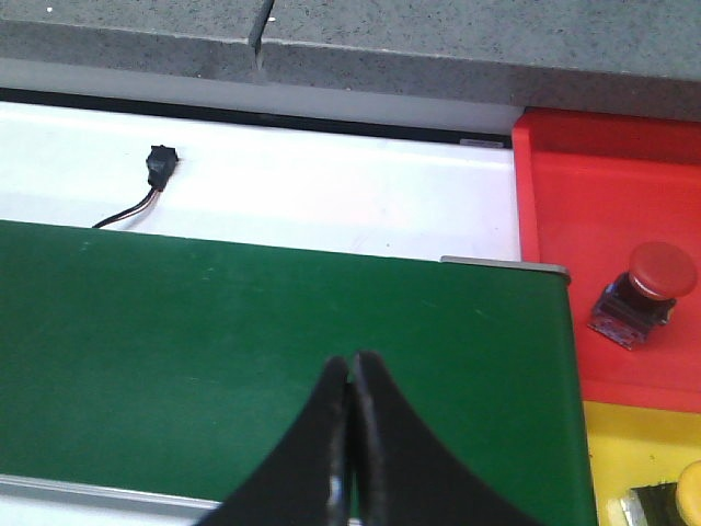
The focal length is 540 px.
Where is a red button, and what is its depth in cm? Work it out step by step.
Location: (663, 271)
Opposite edges: (663, 242), (663, 298)
Apparent size = 298 - 242 = 56 px
True size ≈ 3.6 cm
Distance from the camera = focal length * true size / apparent size = 540 * 3.6 / 56 = 34.7 cm
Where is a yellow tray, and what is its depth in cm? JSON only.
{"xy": [641, 446], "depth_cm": 34.0}
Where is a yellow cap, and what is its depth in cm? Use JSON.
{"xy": [690, 479], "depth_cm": 25.9}
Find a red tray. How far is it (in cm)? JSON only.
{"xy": [609, 183], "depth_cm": 46.3}
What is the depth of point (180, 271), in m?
0.329
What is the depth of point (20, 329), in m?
0.307
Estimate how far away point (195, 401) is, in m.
0.286
